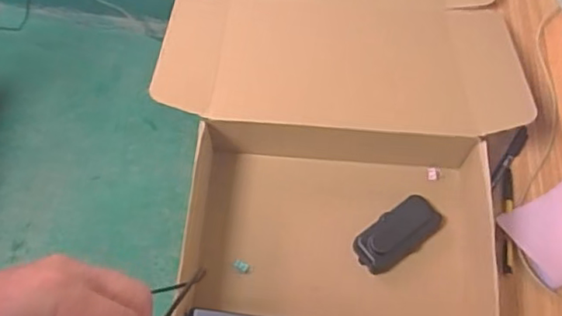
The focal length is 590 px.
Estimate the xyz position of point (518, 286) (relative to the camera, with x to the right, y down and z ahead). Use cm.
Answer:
(27.3, 14.9, 67.9)

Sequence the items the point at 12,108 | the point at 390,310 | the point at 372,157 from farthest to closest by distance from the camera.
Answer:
the point at 12,108
the point at 372,157
the point at 390,310

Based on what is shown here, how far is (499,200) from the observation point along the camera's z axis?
720mm

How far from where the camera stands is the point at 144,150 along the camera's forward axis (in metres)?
1.478

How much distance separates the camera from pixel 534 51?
2.708 feet

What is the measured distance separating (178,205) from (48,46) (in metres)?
0.588

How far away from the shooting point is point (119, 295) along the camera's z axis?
13.13 inches

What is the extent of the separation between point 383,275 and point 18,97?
115.8 cm

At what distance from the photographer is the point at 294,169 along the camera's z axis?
0.737 meters

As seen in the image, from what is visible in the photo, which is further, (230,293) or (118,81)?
(118,81)

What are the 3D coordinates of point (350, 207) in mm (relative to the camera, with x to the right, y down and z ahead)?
(84, 61, 714)

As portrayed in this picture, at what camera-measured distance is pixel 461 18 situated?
0.847 metres

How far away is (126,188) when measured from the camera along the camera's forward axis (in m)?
1.446

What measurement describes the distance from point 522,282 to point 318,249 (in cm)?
23.7

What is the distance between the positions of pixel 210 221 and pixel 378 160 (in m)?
0.221

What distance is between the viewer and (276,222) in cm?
71.1

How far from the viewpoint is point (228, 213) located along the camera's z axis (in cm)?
71.6

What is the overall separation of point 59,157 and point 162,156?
0.254m

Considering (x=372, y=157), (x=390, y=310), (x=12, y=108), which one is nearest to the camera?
(x=390, y=310)

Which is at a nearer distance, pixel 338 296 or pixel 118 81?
pixel 338 296

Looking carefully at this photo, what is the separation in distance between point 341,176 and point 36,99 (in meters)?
1.051

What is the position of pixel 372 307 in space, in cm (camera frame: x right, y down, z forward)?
(10.4, 17.1, 67.0)
